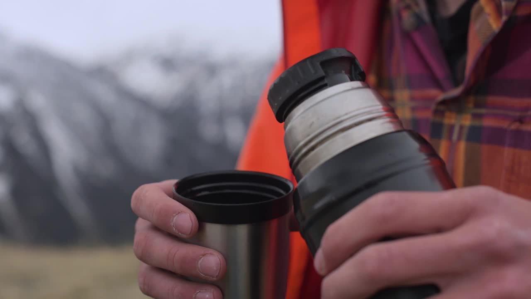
The depth of the thermos cap at (235, 196) is 0.445 m.
The picture puts the black thermos lid at (312, 79) at a depth of 0.338 m.
The straight-line distance between the point at (410, 200) and the thermos flask at (348, 145) is 0.044 m.
The vector from the black thermos lid at (312, 79) to the thermos cap at (235, 196) has a length of 0.139 m.
Between the point at (461, 234) and the point at (255, 251), the distance is 0.135 m.
Out of the point at (410, 200) and the point at (524, 145), the one further from the camera is the point at (524, 145).
